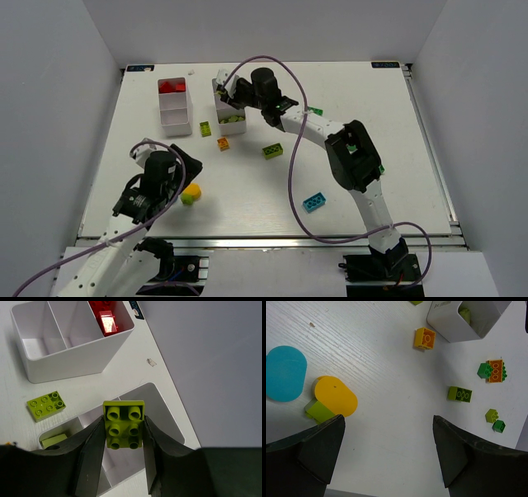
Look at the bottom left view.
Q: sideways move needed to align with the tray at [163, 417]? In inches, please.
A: My estimate is 2.0 inches right.
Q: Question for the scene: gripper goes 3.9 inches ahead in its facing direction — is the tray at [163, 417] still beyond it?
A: no
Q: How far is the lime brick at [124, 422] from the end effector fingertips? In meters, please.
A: The gap is 0.016 meters.
